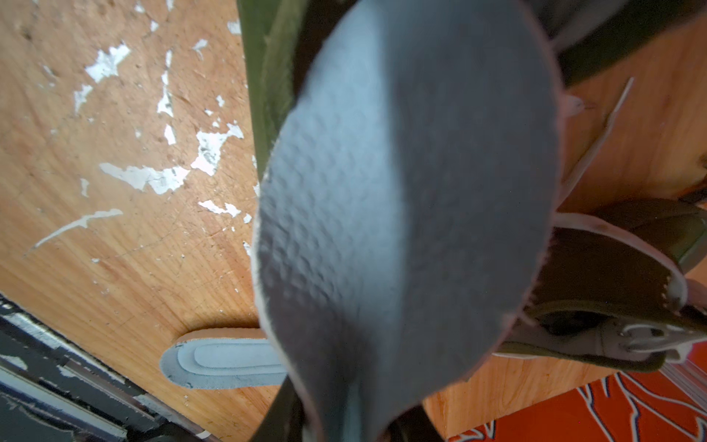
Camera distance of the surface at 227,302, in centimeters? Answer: approx. 18.3 centimeters
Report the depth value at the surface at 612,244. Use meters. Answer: approx. 0.157 meters
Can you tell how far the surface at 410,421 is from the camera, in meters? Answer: approx. 0.061 meters
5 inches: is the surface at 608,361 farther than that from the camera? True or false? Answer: true
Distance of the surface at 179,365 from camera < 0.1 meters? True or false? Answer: false
